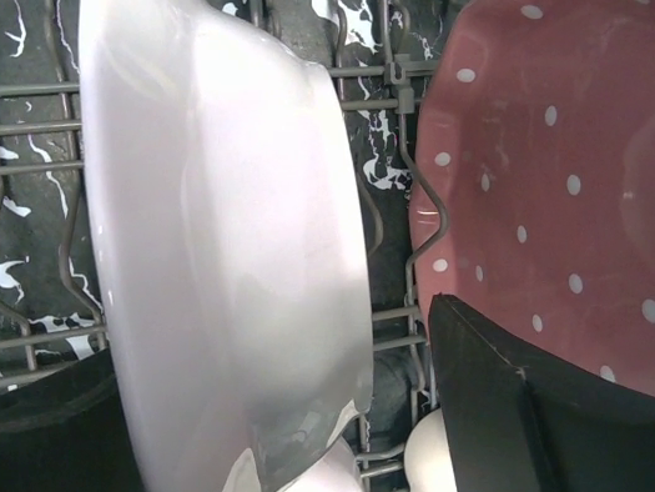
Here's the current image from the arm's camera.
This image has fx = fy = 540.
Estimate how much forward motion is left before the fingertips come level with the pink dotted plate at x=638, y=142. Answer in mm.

23 millimetres

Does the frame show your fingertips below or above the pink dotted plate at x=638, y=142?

below

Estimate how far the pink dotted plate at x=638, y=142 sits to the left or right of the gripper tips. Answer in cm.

right 8 centimetres

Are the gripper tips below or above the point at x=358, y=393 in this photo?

above

